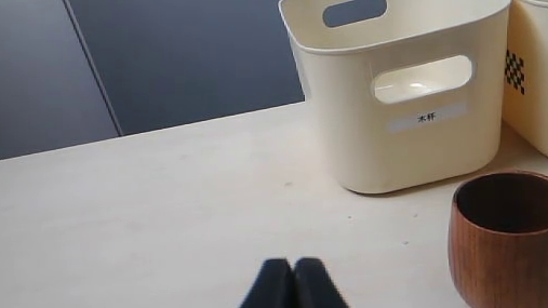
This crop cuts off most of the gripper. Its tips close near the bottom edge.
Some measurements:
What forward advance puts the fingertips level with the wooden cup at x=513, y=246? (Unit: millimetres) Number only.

167

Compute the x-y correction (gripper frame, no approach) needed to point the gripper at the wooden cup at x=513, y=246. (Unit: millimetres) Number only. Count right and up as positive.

(128, -82)

